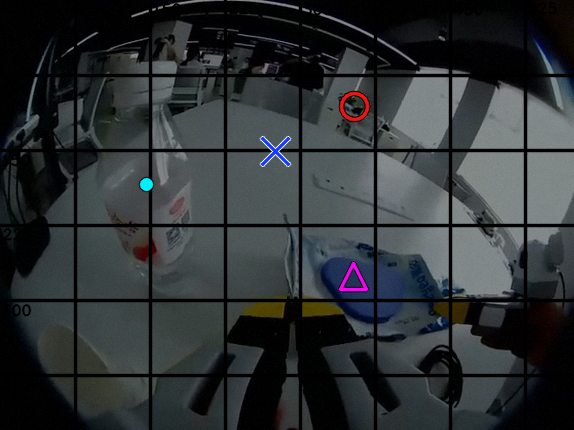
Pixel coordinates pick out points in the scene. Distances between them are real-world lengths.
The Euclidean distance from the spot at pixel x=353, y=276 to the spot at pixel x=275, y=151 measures 348 millimeters.
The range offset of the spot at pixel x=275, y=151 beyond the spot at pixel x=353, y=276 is 264 millimeters.
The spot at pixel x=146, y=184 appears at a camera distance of 68 millimeters.
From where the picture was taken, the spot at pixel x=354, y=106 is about 3013 millimeters away.
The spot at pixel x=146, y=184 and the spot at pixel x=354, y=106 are 3770 millimeters apart.
